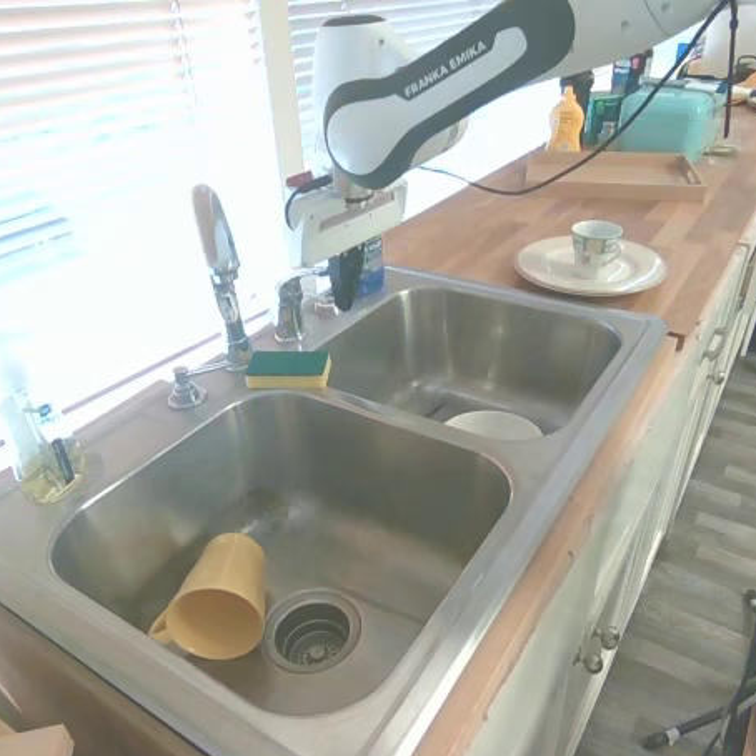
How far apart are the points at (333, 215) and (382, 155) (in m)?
0.179
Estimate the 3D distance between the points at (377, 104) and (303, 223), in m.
0.188
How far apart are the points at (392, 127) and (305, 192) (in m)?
0.175
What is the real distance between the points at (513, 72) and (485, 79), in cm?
2.4
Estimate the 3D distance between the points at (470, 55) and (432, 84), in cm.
4.0
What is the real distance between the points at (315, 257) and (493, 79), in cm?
31.3
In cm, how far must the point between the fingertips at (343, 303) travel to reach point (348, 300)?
1.6
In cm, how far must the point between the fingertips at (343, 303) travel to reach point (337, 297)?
1.7
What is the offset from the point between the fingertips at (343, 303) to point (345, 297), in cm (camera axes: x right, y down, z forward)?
0.5, -0.5, -2.4
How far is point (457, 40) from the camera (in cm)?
54.2
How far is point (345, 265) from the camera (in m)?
0.846
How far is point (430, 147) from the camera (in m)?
0.656
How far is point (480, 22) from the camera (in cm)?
53.1
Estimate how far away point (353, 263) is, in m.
0.859
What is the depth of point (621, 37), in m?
0.527
